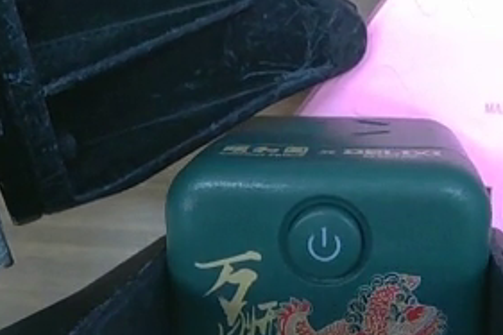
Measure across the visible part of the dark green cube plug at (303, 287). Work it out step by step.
Physical span ≈ 5.4 cm
Endpoints: (172, 284), (485, 292)
Apparent span = √((485 - 172)² + (292 - 284)²) = 313 px
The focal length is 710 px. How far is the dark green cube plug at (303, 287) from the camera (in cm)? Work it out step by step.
Depth = focal length · physical span / apparent span = 710 · 5.4 / 313 = 12.2 cm
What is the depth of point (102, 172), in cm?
12.6
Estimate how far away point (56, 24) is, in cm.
11.5
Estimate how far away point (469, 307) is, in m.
0.121
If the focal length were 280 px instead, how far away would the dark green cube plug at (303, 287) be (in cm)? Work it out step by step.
Depth = focal length · physical span / apparent span = 280 · 5.4 / 313 = 4.8 cm
